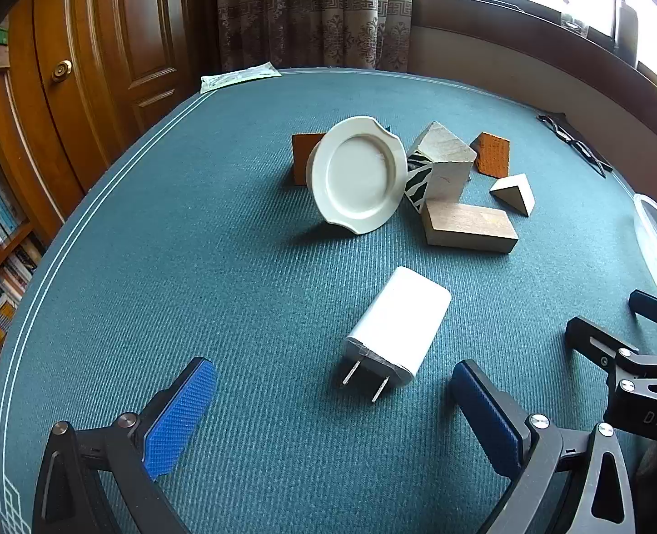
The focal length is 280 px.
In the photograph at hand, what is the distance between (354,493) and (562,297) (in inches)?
6.33

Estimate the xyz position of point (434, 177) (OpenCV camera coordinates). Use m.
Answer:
(0.061, -0.052, 0.147)

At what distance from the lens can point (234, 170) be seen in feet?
0.680

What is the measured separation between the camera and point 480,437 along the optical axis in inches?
2.90

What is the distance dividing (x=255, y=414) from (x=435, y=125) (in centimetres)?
20.5

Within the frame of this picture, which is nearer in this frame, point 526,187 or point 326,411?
point 326,411

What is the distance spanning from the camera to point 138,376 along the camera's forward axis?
10.3cm

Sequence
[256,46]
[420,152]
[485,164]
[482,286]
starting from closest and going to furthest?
[482,286] < [420,152] < [485,164] < [256,46]

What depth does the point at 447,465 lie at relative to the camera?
8.2 centimetres

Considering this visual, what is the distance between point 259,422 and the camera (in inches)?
3.76

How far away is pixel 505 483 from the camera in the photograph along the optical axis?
0.235 feet

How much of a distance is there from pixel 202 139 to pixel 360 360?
0.270 metres

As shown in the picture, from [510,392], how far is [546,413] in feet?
0.084

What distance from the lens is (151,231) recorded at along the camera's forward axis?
0.544ft

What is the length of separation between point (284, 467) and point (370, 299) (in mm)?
85

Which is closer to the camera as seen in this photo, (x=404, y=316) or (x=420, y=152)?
(x=404, y=316)

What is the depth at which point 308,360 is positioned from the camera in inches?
4.45

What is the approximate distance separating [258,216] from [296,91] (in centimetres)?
27.7

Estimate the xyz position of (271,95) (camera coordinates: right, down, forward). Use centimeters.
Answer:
(-8.0, -23.9, 33.1)

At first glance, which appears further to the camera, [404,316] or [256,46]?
[256,46]

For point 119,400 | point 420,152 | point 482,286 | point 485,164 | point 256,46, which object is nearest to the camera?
point 119,400

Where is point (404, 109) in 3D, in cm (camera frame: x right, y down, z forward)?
(9.2, -19.5, 29.5)

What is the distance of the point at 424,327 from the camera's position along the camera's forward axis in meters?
0.099
